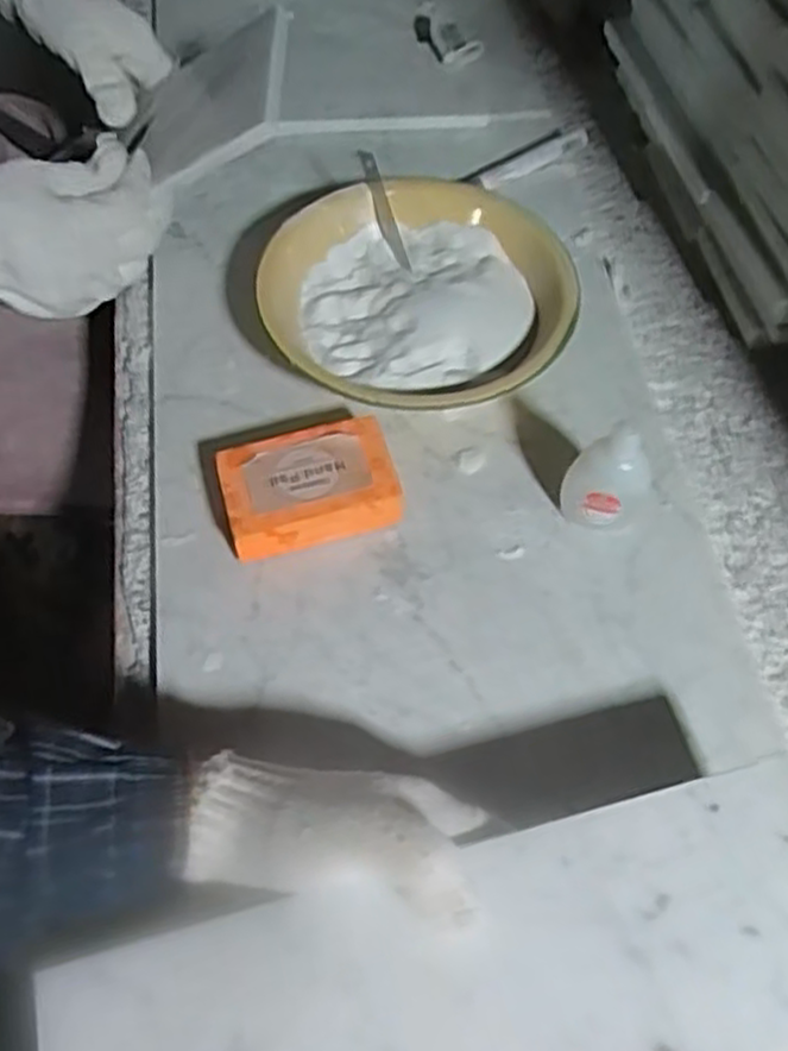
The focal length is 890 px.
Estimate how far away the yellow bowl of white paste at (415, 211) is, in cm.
54.8
